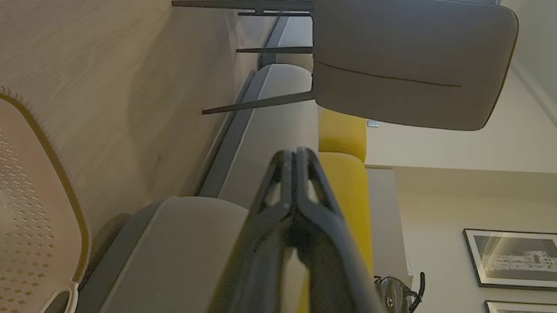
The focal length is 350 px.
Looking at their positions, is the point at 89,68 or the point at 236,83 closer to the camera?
the point at 89,68

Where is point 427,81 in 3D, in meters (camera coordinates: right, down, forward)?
(0.422, -0.213, 0.951)

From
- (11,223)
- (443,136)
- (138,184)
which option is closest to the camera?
(11,223)

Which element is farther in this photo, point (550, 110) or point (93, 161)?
point (550, 110)

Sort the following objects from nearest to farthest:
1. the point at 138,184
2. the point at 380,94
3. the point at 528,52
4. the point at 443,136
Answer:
the point at 138,184 < the point at 380,94 < the point at 443,136 < the point at 528,52

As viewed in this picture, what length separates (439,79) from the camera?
0.935 m

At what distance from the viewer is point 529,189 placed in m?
2.765

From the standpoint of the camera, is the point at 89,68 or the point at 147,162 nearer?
the point at 89,68

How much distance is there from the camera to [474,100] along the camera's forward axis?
942mm

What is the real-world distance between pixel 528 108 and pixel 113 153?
3.690 m

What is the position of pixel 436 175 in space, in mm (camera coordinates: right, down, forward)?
(1304, 156, 2846)

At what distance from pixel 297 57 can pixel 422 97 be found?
102.6 cm

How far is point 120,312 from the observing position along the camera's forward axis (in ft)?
2.022

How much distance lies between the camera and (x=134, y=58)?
33.29 inches

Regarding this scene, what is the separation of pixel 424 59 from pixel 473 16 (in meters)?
0.161

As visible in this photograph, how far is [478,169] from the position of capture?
2.733 metres

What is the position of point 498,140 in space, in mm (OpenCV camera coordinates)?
(1915, -135, 2918)

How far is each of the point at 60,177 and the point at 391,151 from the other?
278.2 centimetres

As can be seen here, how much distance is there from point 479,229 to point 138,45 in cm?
282.7

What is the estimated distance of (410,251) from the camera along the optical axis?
105.37 inches

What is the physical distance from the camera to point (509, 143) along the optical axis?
2882 mm

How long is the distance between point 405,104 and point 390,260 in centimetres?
159.3

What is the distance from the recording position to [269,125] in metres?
1.443
